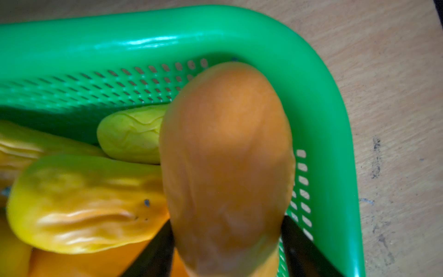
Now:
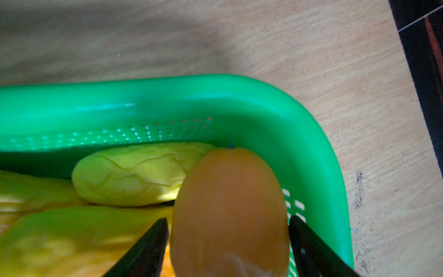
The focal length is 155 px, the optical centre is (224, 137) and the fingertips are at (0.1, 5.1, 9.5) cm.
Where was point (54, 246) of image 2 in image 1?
[67, 178]
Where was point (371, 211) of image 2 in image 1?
[390, 181]
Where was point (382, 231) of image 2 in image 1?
[404, 204]
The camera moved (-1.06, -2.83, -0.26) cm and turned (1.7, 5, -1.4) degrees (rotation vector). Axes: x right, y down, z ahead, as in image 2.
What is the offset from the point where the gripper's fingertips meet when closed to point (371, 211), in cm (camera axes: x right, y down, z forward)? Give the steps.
Match in image 1: (390, 181)
Lens distortion: small, but non-square pixels can throw off triangulation
Estimated depth ≈ 19.0 cm
Right of the camera ≈ 18.1 cm
Down from the camera ≈ 8.5 cm
From the fingertips = (right, down, depth) − fingertips = (18.1, 8.5, 19.0) − (0.1, 5.1, 9.5) = (18.0, 3.4, 9.5) cm
Would closing now pinch that exact spot? no
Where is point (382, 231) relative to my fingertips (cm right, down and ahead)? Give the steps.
Match in image 1: (404, 204)
Lens distortion: small, but non-square pixels can throw off triangulation
Estimated depth ≈ 19.1 cm
Right of the camera ≈ 19.6 cm
Down from the camera ≈ 10.9 cm
From the fingertips = (right, down, depth) − fingertips = (19.6, 10.9, 19.1) − (0.1, 5.1, 9.5) = (19.5, 5.8, 9.6) cm
Would closing now pinch that exact spot? no
